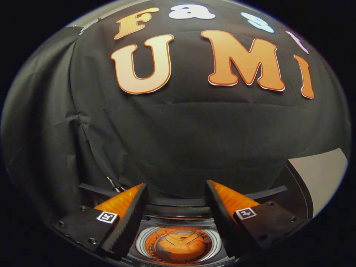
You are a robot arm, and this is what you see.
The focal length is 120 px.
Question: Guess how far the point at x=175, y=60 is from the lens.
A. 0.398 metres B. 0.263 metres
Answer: A.

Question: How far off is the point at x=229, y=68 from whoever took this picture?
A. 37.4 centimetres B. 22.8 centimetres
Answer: A.

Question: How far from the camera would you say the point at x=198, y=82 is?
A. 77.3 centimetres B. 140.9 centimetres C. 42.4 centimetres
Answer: C.

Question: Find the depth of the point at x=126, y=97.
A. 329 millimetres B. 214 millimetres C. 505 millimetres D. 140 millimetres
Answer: C.

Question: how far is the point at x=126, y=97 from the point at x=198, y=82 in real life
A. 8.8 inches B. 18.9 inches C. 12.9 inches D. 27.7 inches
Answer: C.

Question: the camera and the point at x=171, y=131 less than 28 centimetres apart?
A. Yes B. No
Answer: B.

